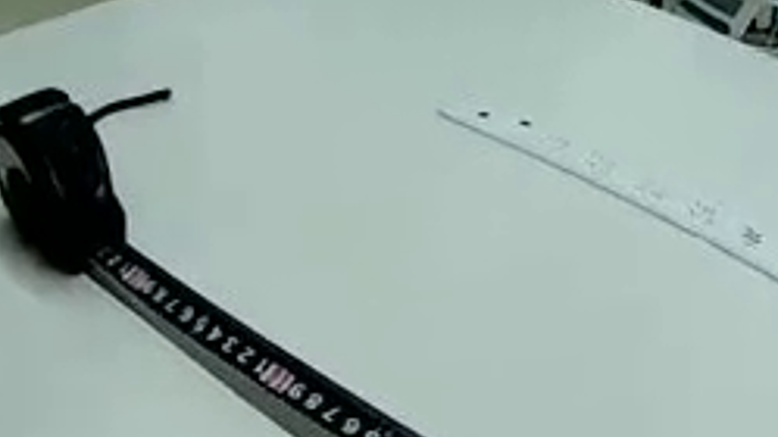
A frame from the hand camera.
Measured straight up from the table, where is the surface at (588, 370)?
It's 0.0 inches up.

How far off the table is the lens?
The camera is at 9.0 inches.

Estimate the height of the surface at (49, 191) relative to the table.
Its height is 1.9 inches.

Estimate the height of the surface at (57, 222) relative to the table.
It's 1.2 inches up.

